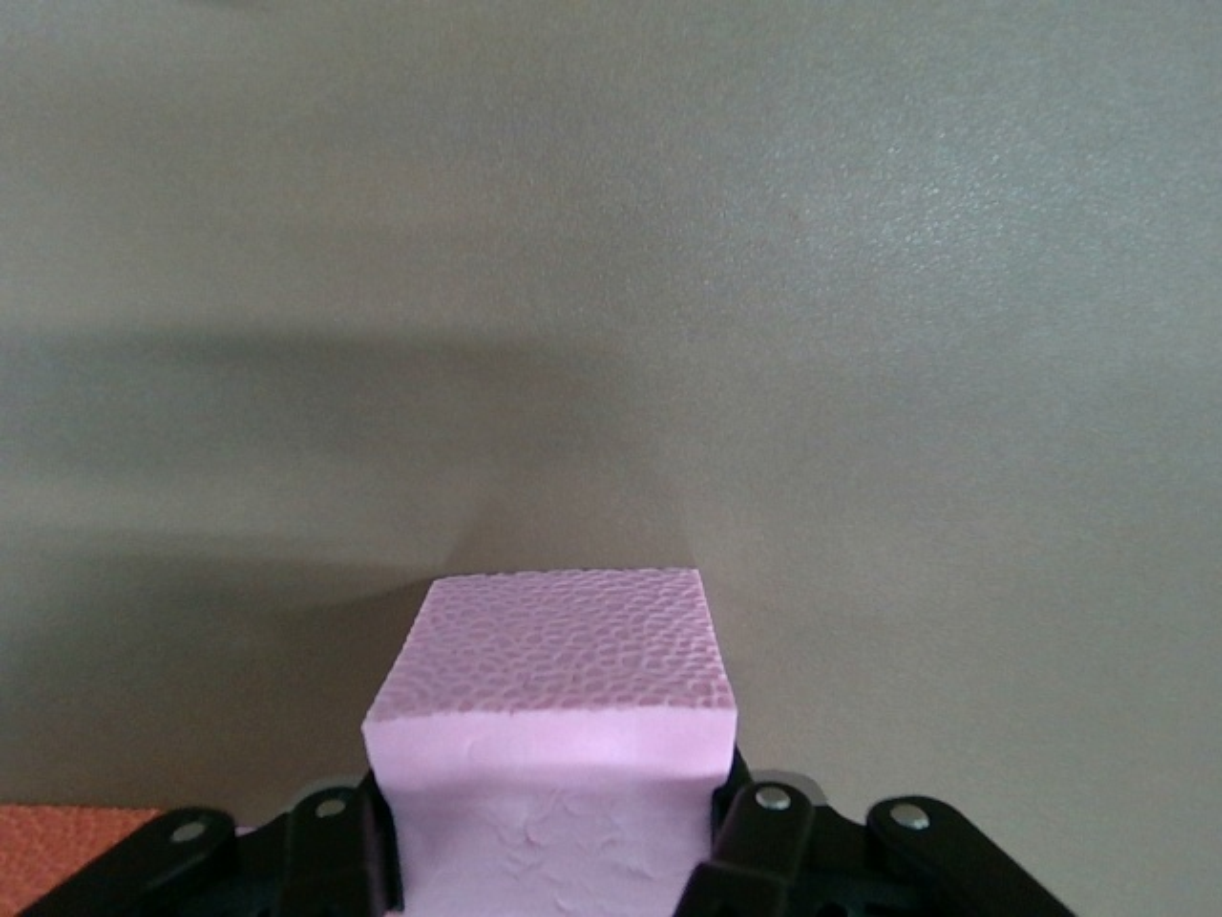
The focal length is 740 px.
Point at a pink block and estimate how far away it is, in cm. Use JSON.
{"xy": [548, 725], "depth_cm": 11.1}
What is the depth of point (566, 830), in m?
0.114
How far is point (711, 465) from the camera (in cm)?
16.5
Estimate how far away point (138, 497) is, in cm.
16.5
